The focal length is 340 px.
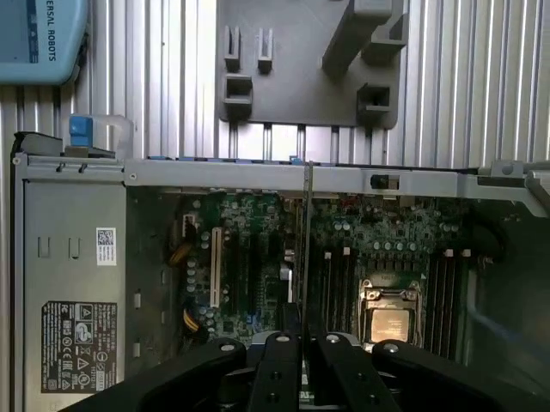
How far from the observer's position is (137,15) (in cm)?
37.5

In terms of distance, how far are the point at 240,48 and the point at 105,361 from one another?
1.074 ft

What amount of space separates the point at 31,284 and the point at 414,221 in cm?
36.1

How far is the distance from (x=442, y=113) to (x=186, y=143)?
301 millimetres

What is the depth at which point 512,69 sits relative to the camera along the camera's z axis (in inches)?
15.73

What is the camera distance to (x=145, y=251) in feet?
0.877

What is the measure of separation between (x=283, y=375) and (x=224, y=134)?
1.092ft

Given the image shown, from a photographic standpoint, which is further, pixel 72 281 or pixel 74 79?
pixel 74 79

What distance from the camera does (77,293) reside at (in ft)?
0.733

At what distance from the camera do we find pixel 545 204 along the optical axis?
0.247m

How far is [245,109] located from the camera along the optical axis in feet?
1.193

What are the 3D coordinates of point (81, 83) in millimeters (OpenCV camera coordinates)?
(-217, -142, 375)

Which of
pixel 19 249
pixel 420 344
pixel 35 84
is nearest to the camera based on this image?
pixel 19 249

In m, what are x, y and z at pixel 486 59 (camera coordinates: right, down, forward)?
(0.252, -0.179, 0.397)

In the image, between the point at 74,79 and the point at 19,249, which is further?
the point at 74,79

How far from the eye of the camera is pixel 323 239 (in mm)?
380

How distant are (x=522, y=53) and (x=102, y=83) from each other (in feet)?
1.611

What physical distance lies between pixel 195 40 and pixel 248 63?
0.066 meters

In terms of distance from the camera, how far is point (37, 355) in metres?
0.223

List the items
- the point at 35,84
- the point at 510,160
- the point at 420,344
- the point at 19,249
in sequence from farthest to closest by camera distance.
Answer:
1. the point at 420,344
2. the point at 35,84
3. the point at 510,160
4. the point at 19,249

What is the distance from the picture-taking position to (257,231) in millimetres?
377

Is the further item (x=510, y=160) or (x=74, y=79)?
(x=74, y=79)

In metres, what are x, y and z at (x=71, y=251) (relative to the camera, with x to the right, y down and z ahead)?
(-0.134, 0.028, 0.221)
